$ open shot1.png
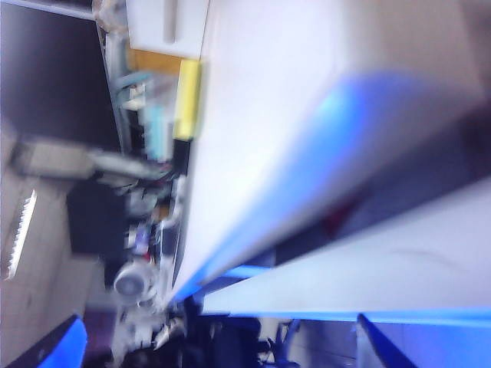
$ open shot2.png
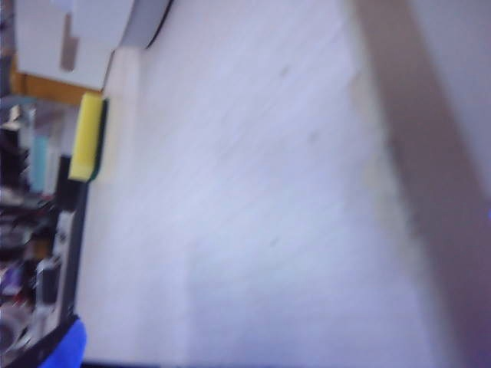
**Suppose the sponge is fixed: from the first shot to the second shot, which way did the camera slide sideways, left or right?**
right

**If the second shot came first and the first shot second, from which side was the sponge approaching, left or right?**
left

